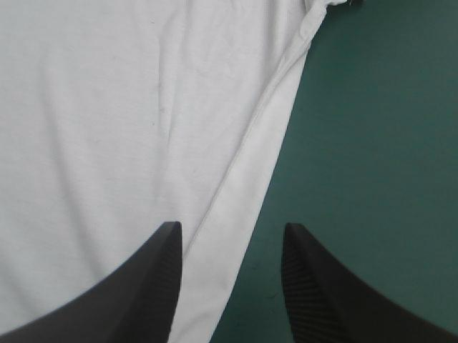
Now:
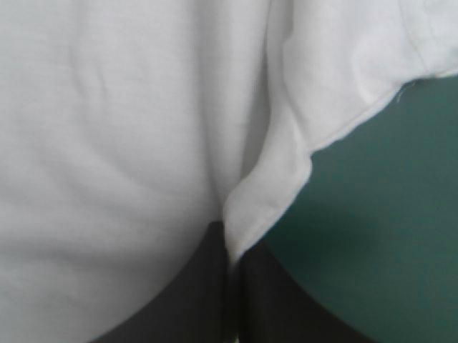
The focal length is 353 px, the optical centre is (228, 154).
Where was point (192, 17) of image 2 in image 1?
out of view
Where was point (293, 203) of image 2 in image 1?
[316, 38]
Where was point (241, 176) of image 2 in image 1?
[296, 27]
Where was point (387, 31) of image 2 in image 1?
out of view
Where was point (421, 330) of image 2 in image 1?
[373, 81]
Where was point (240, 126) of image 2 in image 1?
[295, 11]
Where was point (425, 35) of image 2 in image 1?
out of view
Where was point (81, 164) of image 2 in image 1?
[237, 23]
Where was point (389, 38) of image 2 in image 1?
out of view
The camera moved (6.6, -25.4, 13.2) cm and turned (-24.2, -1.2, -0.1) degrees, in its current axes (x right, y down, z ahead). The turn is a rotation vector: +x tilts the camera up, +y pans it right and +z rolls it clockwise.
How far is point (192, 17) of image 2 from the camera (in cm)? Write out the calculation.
Match in image 1: out of view, so can't triangulate
Estimated depth: about 11.9 cm
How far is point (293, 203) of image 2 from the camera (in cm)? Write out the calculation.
Match in image 1: (316, 38)
Lens distortion: small
Without the rotation = (316, 38) rotated by (24.2, 1.2, 0.1) degrees = (351, -170)
Shift in y = -170 - 203 = -373 px
Pixels from centre = -170 - 154 = -324 px
Depth = (focal length * move down - pixels from centre * move ahead) / shift = (353 * (-25.4) - (-324) * 13.2) / (-373) = (-8966.2 - (-4276.8)) / (-373) = -4689.4 / (-373) = 12.6 cm
